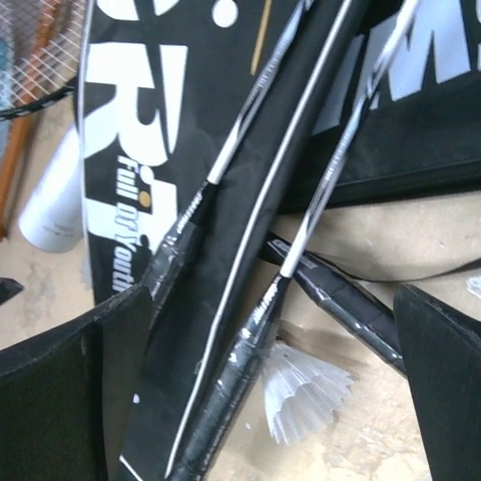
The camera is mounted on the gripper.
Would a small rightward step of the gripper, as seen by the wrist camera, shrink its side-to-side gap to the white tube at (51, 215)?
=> no
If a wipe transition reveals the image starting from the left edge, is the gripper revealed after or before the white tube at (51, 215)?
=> after
